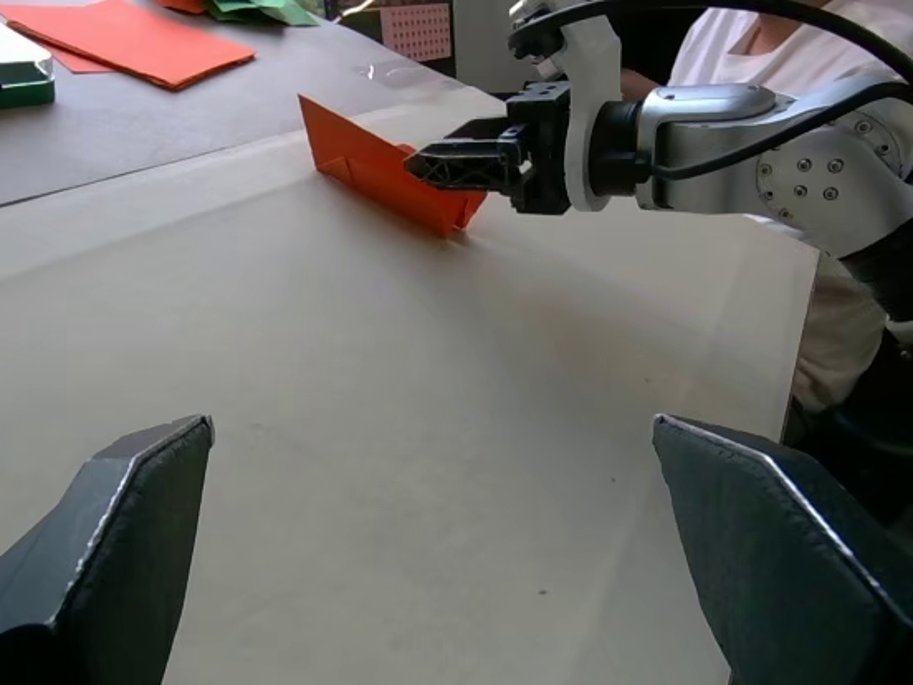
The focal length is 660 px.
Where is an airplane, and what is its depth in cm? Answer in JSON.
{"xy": [384, 166], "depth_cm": 40.8}
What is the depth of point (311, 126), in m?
0.423
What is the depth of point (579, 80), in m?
0.324
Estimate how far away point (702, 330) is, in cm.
40.6
